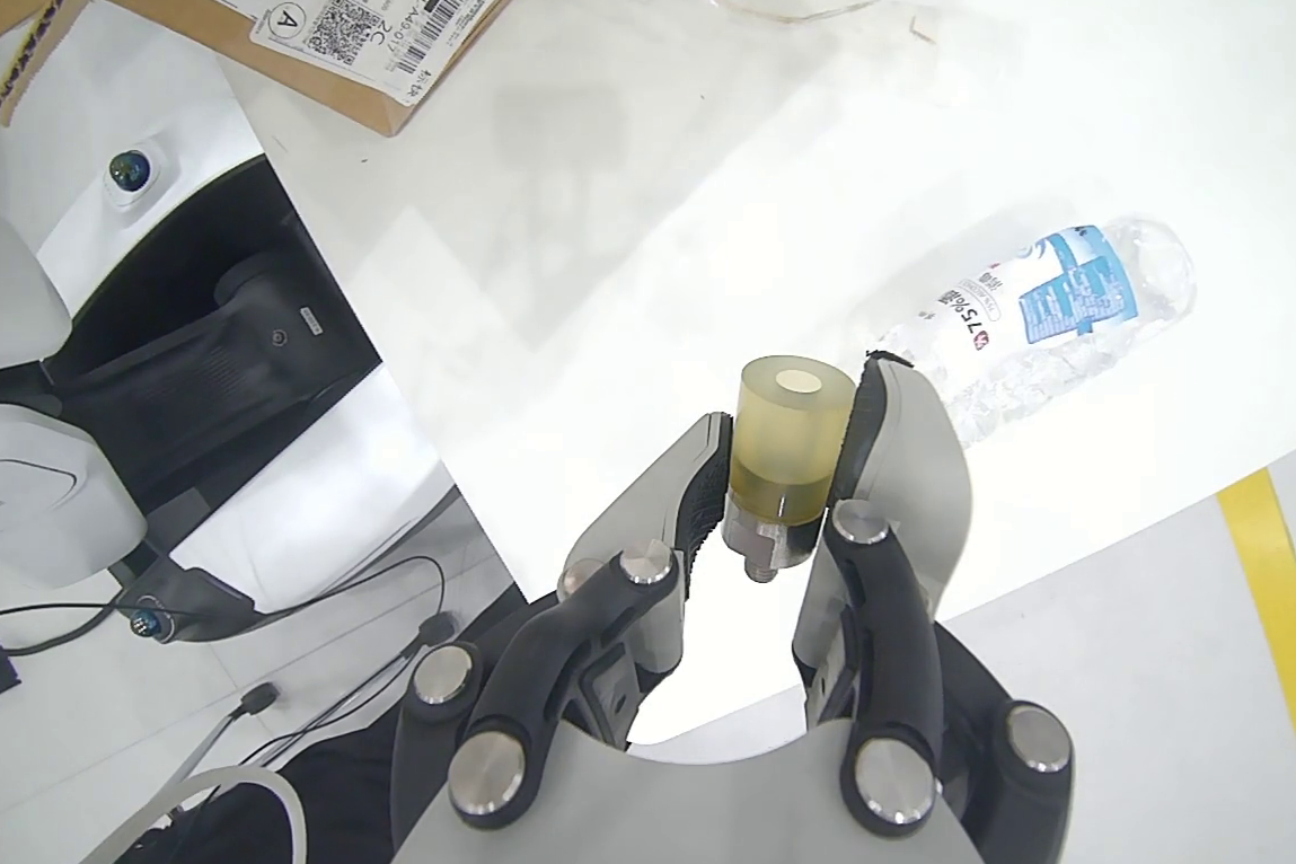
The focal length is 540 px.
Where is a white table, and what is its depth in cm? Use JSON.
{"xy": [775, 54], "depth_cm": 29.0}
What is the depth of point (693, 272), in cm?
31.0
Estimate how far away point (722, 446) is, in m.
0.113
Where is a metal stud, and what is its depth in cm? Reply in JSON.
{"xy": [778, 450], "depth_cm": 10.6}
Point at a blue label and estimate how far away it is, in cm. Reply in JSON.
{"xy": [1046, 326], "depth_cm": 24.6}
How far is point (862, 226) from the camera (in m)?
0.298
